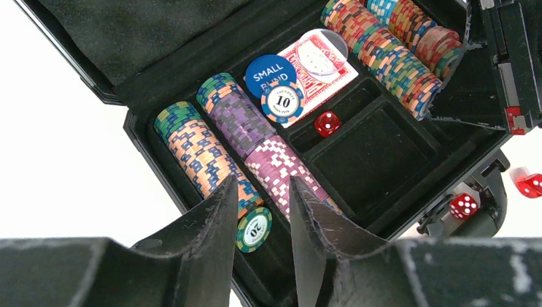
Operator: I want to know how far the spot at (453, 50) is from the camera. Measure in cm.
Robot: 29.1
Operator: I want to know how far the spot at (39, 260) is from the camera. Measure in cm.
Robot: 3.3
Operator: I want to know how far the spot at (87, 283) is from the camera. Measure in cm.
Robot: 3.1
Operator: I want to know how far the spot at (52, 58) is from the camera. Measure in cm.
Robot: 33.0
